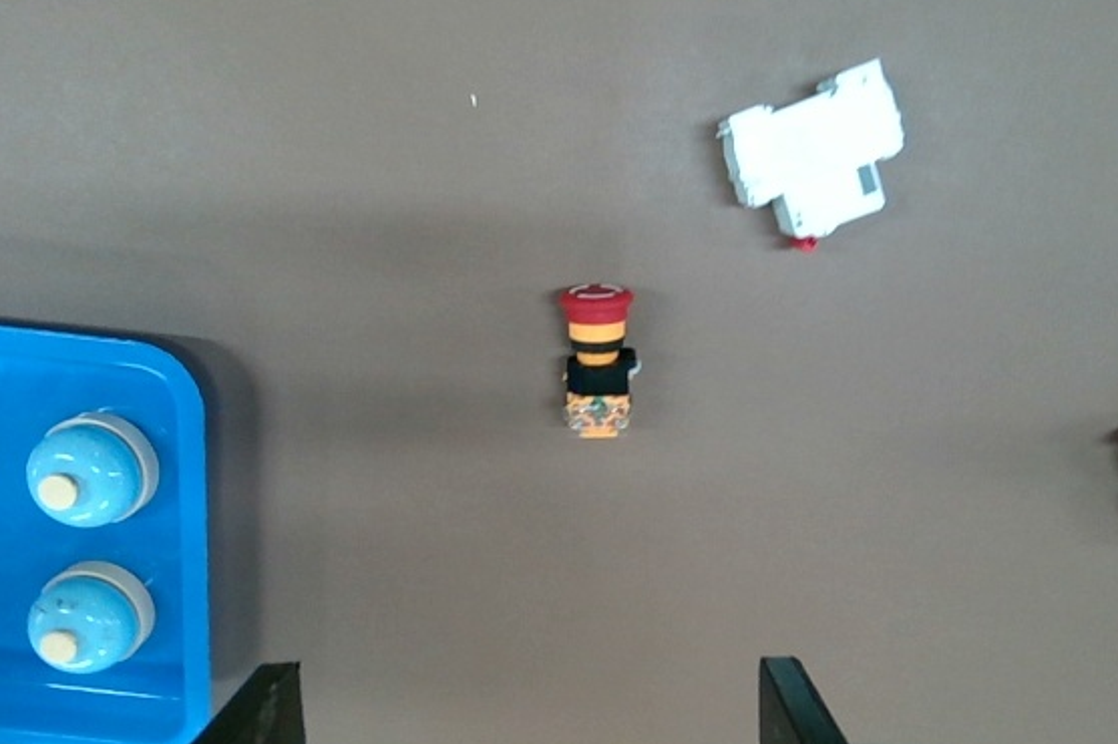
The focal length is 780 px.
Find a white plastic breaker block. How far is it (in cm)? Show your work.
Pixel: (813, 151)
Edges: (734, 193), (902, 126)
Size in pixels = √((902 − 734)² + (193 − 126)²) = 181 px
True size ≈ 8.3 cm
Distance from the camera = focal length × true size ÷ size in pixels = 780 × 8.3 ÷ 181 = 35.8 cm
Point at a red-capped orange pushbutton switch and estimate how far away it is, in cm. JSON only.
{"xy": [598, 360], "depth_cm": 40.1}
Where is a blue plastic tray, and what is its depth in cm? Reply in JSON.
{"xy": [171, 507], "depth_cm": 45.4}
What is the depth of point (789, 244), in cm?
41.0
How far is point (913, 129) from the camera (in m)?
0.393
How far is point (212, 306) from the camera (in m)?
0.425
